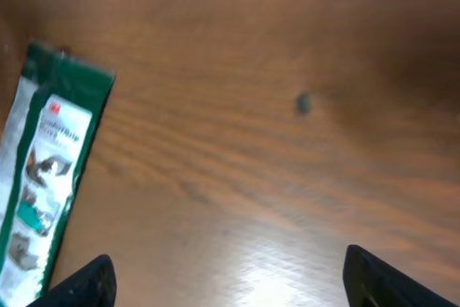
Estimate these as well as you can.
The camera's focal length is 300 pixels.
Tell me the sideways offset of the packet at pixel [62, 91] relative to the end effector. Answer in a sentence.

The lateral offset of the packet at pixel [62, 91] from the gripper fingertips is 157 millimetres left.

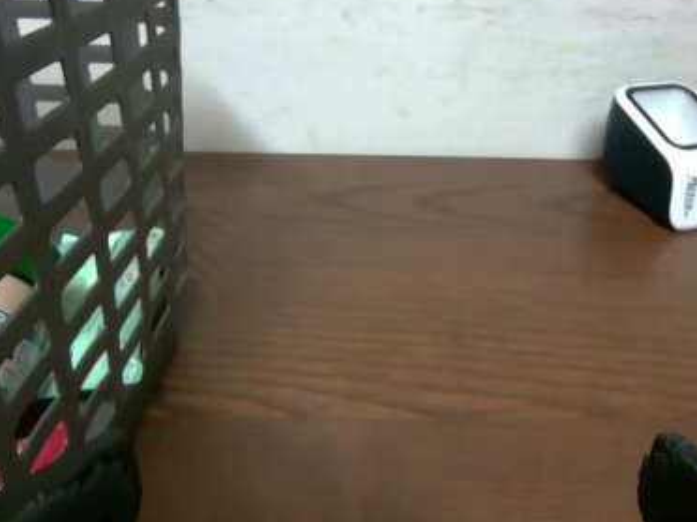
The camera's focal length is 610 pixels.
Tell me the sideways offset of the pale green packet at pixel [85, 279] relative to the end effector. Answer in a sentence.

The lateral offset of the pale green packet at pixel [85, 279] from the gripper fingertips is 109 millimetres left.

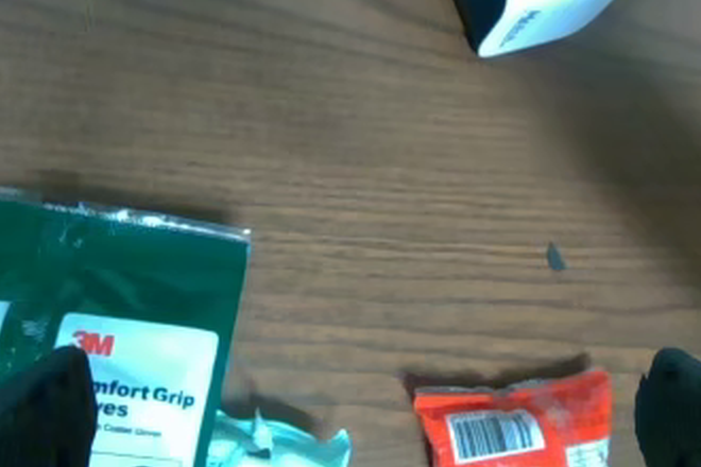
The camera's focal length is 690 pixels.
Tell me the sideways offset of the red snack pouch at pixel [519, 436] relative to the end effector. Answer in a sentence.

The lateral offset of the red snack pouch at pixel [519, 436] from the gripper fingertips is 72 millimetres right.

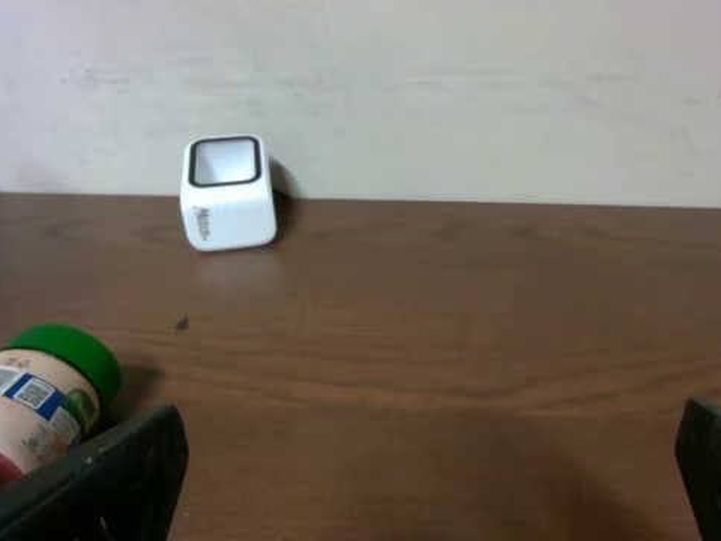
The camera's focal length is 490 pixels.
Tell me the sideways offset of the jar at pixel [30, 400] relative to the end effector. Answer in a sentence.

The lateral offset of the jar at pixel [30, 400] from the gripper fingertips is 201 millimetres left.

